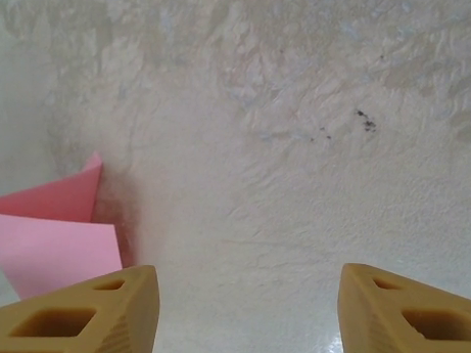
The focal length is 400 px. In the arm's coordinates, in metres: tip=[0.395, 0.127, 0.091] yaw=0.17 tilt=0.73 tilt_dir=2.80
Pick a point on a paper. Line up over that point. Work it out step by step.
Paper: at (39, 232)
Spot straight below the gripper: (376, 204)
Offset right in the image ≈ -0.197 m
Offset up in the image ≈ -0.045 m
Image right, in the arm's axes = (cos(yaw), sin(yaw)) = (cos(0.17), sin(0.17)) = (0.986, 0.169)
Image up, in the arm's axes = (-sin(yaw), cos(yaw)) = (-0.169, 0.986)
Move = offset right × image right + offset up × image up = -0.197 × (0.986, 0.169) + (-0.045) × (-0.169, 0.986) = (-0.187, -0.078) m
New position = tip + move = (0.395, 0.127) + (-0.187, -0.078) = (0.208, 0.049) m
Length of the move = √((-0.187)² + (-0.078)²) = 0.203 m
Lined up to begin with (within 0.02 m)? 0.203 ≥ 0.02, so no
